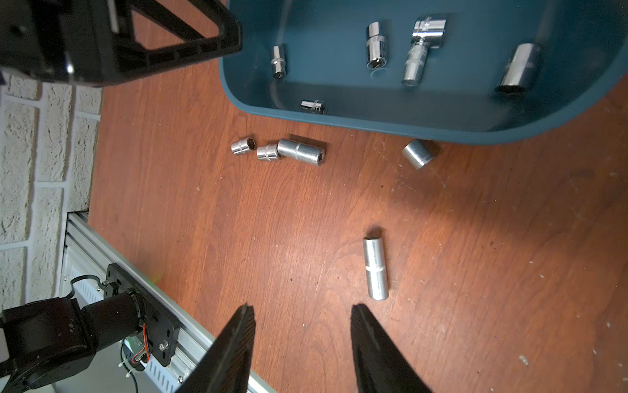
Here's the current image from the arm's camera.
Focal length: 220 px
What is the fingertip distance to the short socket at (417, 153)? ~139 millimeters
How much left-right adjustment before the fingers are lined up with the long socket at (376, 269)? right by 57 millimeters
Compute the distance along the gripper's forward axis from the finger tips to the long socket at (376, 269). ~77 millimeters
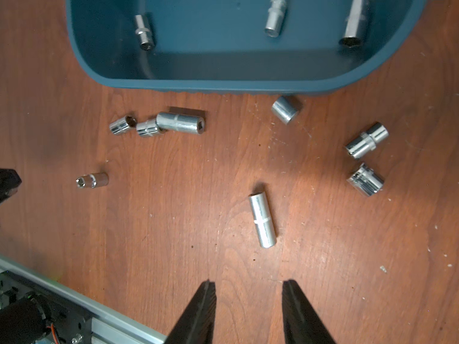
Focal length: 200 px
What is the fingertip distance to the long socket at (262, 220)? ~94 millimeters
